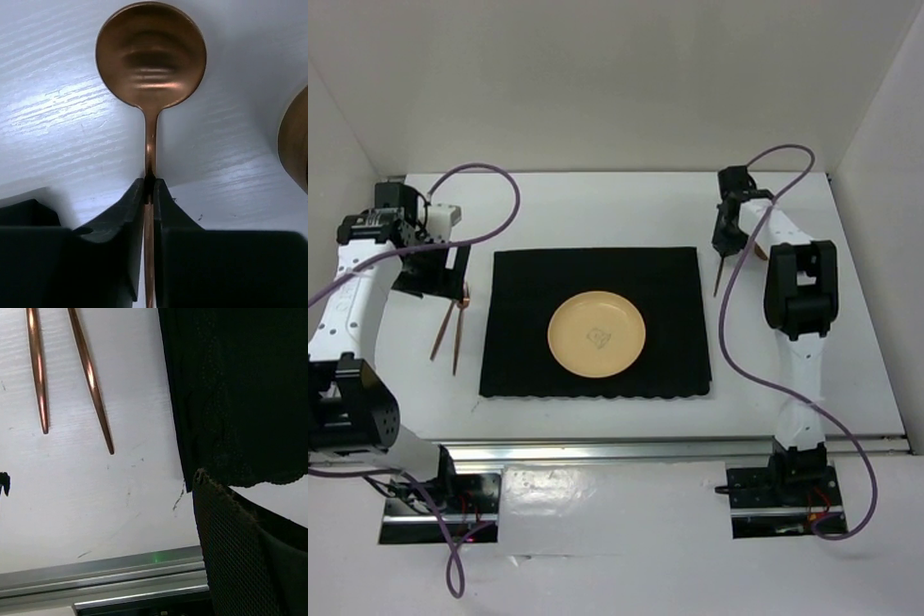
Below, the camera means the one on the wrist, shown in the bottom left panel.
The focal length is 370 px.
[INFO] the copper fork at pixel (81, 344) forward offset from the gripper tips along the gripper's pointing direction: 147 mm
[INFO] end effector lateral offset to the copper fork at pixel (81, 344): left: 16 mm
